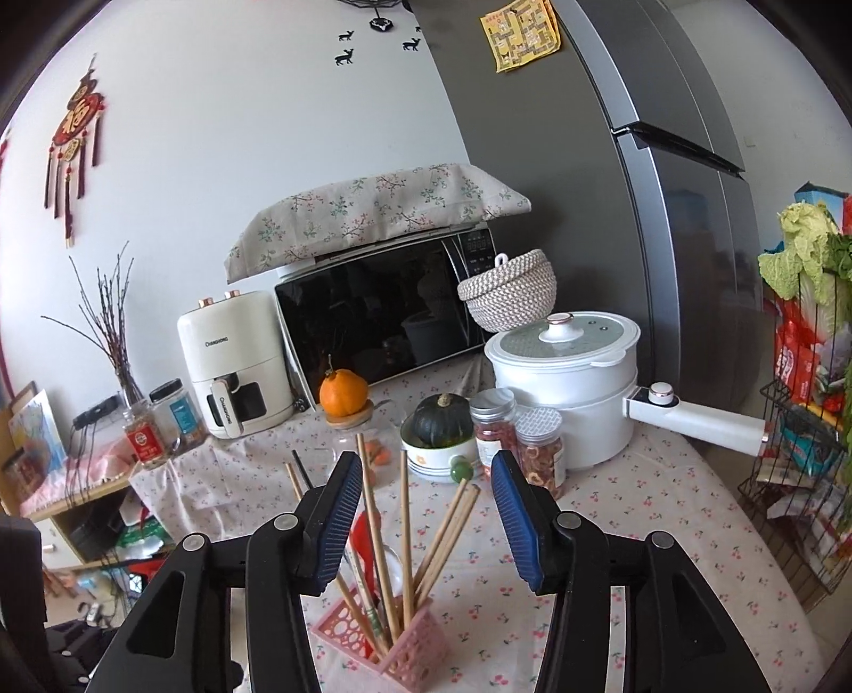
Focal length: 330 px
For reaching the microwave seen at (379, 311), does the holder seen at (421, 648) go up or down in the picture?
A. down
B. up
B
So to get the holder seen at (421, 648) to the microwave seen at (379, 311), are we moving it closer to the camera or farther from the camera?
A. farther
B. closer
A
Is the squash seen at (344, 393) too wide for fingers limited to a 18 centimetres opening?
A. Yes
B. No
B
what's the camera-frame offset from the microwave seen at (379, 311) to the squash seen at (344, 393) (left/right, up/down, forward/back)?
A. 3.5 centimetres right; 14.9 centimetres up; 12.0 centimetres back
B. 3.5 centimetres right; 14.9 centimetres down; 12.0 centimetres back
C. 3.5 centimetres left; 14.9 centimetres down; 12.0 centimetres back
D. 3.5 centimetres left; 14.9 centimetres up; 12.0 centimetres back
C
